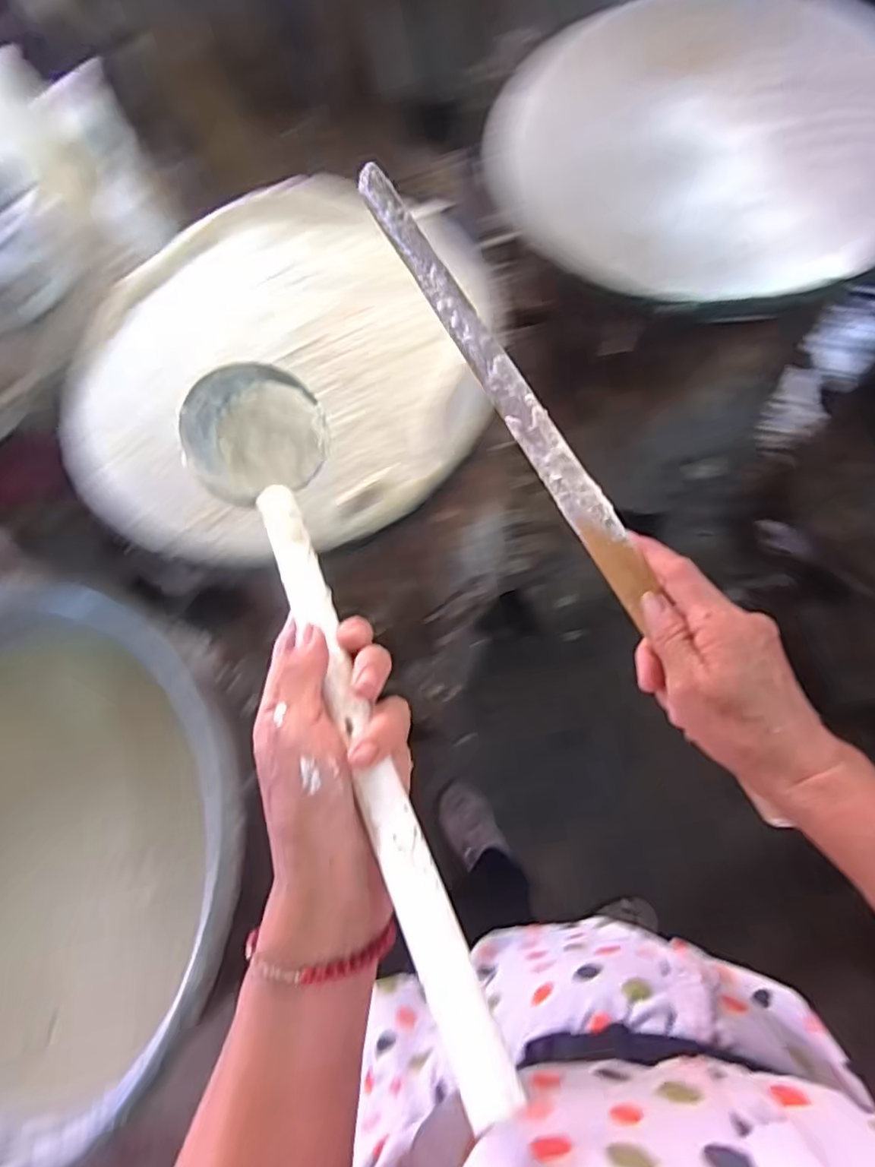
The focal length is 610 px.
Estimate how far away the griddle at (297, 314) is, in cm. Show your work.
Edge pixels: (62, 402), (491, 404)
Real span ≈ 37.7 cm
Span in pixels = √((491 − 62)² + (404 − 402)²) = 429 px
Depth = focal length × real span ÷ span in pixels = 610 × 37.7 ÷ 429 = 53.6 cm
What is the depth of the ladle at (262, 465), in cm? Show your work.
Edge pixels: (247, 361), (475, 1134)
Real span ≈ 39.8 cm
Span in pixels = √((475 − 247)² + (1134 − 361)²) = 806 px
Depth = focal length × real span ÷ span in pixels = 610 × 39.8 ÷ 806 = 30.1 cm
